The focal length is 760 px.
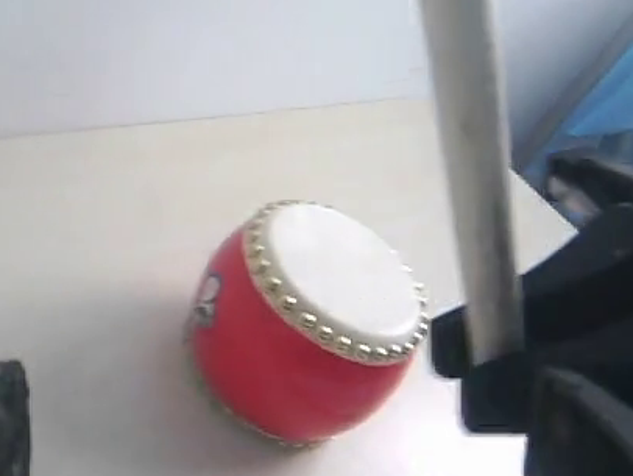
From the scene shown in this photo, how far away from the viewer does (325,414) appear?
0.439 m

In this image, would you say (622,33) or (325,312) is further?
(622,33)

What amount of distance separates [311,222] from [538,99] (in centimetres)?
98.8

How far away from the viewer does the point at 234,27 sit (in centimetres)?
62.0

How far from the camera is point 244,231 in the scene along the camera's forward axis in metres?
0.449

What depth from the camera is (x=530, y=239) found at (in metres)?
0.852

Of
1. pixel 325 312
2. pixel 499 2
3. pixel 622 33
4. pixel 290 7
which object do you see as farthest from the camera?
pixel 622 33

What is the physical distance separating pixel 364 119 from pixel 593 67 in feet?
2.303

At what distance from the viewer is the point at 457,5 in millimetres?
165

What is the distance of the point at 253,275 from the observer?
0.423m

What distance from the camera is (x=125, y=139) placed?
61.1 cm

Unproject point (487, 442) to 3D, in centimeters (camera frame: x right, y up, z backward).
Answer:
(12.5, -15.0, -57.9)

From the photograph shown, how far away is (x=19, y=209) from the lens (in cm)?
49.9

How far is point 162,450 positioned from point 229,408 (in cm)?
4.6

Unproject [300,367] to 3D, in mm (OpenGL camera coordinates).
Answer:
(-9, -70, -418)

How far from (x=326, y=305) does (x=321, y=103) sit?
441 mm

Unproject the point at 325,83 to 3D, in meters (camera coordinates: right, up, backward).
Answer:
(0.009, 0.160, -0.791)

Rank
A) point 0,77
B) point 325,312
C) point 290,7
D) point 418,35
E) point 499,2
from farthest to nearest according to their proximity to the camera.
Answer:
point 499,2 > point 418,35 > point 290,7 > point 0,77 > point 325,312

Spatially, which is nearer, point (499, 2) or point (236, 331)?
point (236, 331)

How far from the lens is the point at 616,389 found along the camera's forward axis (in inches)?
8.02

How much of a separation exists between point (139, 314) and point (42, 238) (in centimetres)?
8.1

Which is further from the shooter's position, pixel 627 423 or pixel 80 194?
pixel 80 194

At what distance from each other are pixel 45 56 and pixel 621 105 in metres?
1.561
